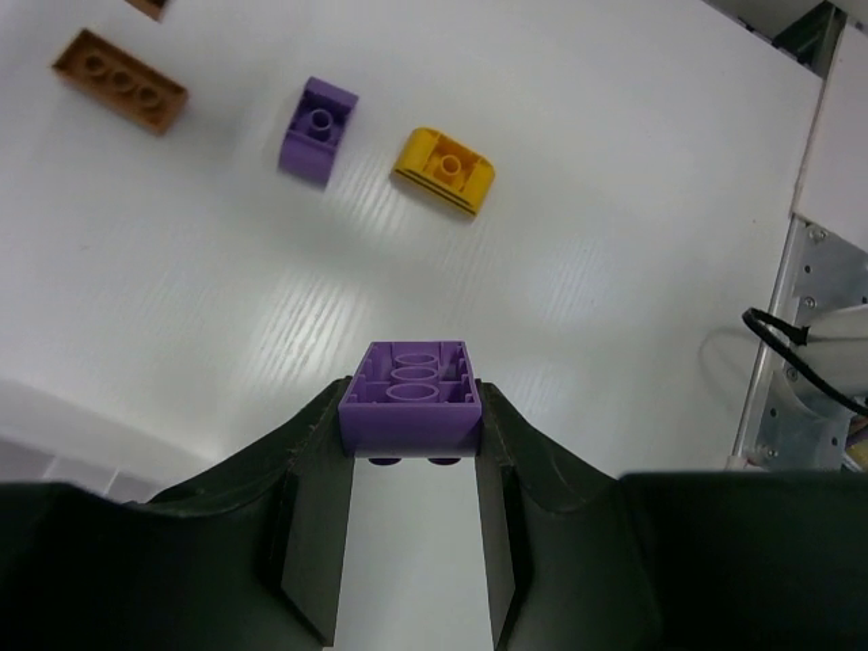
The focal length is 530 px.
Tell me the width of the purple lego at pixel (x=320, y=118) in the real world.
30 millimeters.
Hey, how wide's the yellow lego at pixel (x=441, y=166)?
36 millimeters.
How far does the purple lego at pixel (x=320, y=118) extend at its longest?
58 millimeters.
What's the distance to the purple lego at pixel (x=320, y=118) from the camera position?
321 millimeters.
The length of the yellow lego at pixel (x=441, y=166) is what?
60 millimeters.
